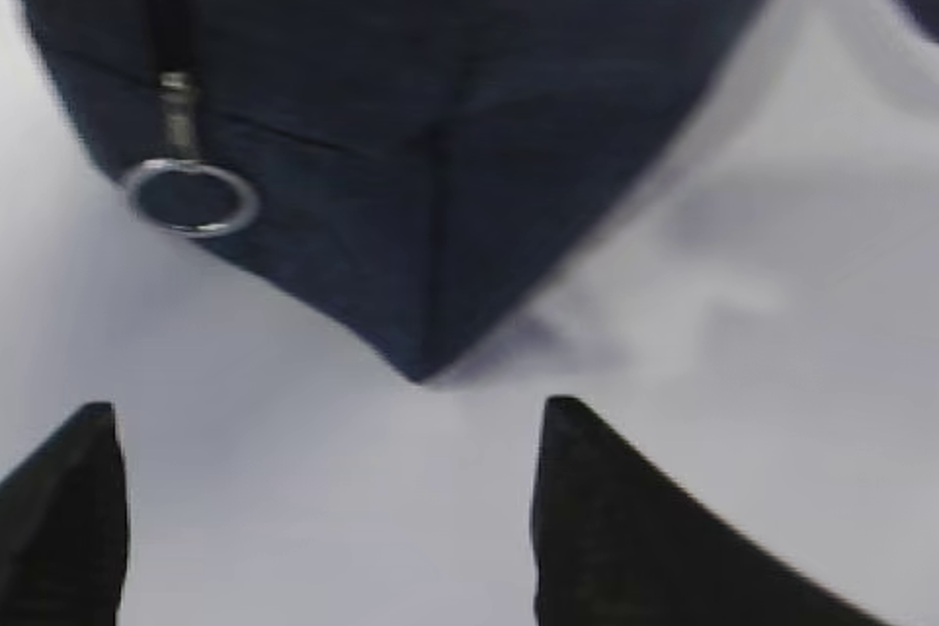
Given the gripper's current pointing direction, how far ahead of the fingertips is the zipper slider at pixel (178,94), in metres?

0.098 metres ahead.

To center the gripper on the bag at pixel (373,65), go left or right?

Looks like right.

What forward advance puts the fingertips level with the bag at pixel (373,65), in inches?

The bag at pixel (373,65) is 2.5 inches ahead.

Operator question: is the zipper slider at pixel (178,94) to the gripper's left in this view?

Yep

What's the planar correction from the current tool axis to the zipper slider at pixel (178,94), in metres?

Shift 0.028 metres to the left and 0.023 metres up.

